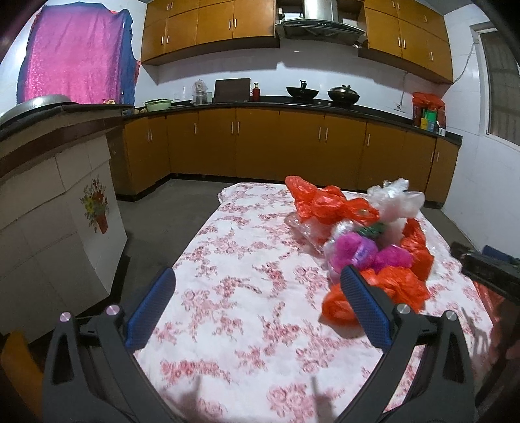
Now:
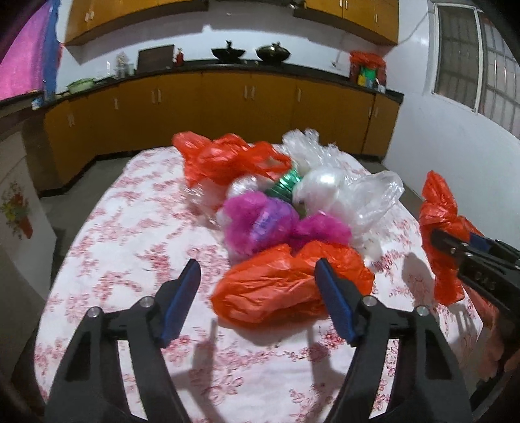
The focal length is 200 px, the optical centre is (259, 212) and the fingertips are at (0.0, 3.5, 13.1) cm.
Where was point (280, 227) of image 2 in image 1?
[370, 256]
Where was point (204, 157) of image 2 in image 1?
[319, 203]
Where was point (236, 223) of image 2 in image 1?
[342, 252]
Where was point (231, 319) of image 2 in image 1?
[332, 316]
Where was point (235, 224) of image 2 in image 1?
[342, 252]
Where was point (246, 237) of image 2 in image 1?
[350, 261]
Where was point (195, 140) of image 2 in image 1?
[305, 185]
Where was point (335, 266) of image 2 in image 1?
[400, 284]
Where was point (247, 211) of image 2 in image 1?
[353, 245]
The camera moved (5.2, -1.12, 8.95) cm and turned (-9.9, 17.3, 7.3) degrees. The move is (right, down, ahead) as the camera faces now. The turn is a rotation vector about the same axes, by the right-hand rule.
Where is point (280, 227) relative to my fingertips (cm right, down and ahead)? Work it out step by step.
In image 1: (370, 256)
Lens distortion: too large to triangulate
Estimated depth ≈ 16.2 cm
Right of the camera = (x - centre x) × depth / focal length = (280 - 259) × 16.2 / 200 = 1.7 cm
Down from the camera = (y - centre y) × depth / focal length = (227 - 212) × 16.2 / 200 = 1.2 cm
Offset = (right, down, depth) - fingertips = (1.7, 1.2, 16.2) - (0.0, 3.5, 13.1) = (1.7, -2.3, 3.1) cm
Would the fingertips close on that exact spot? no
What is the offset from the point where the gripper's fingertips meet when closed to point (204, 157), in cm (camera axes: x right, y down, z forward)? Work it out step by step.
In image 1: (319, 203)
Lens distortion: too large to triangulate
Estimated depth ≈ 20.2 cm
Right of the camera ≈ -5.9 cm
Down from the camera ≈ -5.8 cm
Offset = (right, down, depth) - fingertips = (-5.9, -5.8, 20.2) - (0.0, 3.5, 13.1) = (-5.9, -9.3, 7.1) cm
Would the fingertips close on that exact spot? no
